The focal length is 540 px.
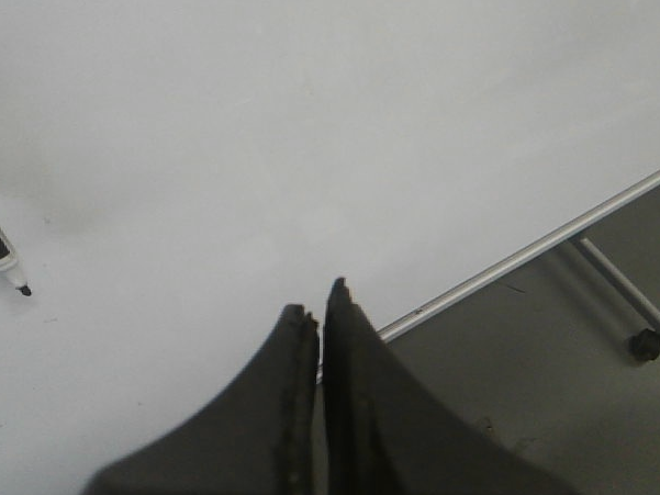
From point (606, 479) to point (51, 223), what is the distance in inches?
45.38

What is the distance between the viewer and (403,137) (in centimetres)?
42.4

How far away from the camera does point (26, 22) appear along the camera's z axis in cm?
28.5

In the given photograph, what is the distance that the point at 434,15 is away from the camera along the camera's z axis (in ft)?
1.288

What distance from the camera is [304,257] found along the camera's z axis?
42.9 cm

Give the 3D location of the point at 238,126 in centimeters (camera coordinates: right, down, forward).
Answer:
(-6.2, -8.2, 36.2)

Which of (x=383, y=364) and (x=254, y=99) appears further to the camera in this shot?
(x=254, y=99)

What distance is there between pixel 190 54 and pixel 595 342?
1205 mm

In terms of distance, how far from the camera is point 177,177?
35.7cm

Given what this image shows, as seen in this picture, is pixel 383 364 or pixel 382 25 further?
pixel 382 25

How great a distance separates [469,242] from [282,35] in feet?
0.852

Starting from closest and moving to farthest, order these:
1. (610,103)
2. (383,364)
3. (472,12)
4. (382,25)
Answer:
1. (383,364)
2. (382,25)
3. (472,12)
4. (610,103)

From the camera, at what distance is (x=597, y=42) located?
47.0cm

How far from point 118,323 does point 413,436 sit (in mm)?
349

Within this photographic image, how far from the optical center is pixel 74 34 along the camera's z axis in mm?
298

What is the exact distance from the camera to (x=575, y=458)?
1.125 meters

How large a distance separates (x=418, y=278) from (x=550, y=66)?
215 mm

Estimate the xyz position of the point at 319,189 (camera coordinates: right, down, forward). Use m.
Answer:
(-0.008, -0.045, 0.409)

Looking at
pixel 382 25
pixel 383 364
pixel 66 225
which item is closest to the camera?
pixel 383 364

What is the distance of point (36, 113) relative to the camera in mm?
306

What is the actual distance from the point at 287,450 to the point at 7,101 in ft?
1.011

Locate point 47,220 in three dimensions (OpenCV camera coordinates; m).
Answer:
(-0.174, -0.017, 0.333)

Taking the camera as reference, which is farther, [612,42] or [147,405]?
[612,42]
